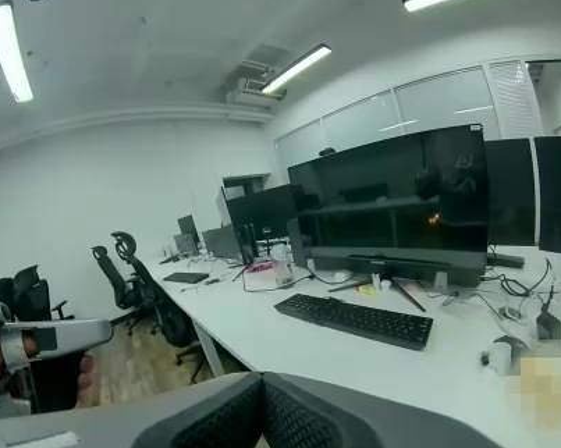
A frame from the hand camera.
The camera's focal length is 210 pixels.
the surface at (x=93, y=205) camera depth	2.37 m.
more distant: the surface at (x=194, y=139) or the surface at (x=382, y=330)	The surface at (x=194, y=139).
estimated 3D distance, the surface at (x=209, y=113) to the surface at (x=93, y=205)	2.35 m.
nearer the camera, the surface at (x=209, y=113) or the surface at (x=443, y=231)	The surface at (x=443, y=231).
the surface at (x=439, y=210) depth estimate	0.49 m.
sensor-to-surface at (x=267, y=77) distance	3.15 m.
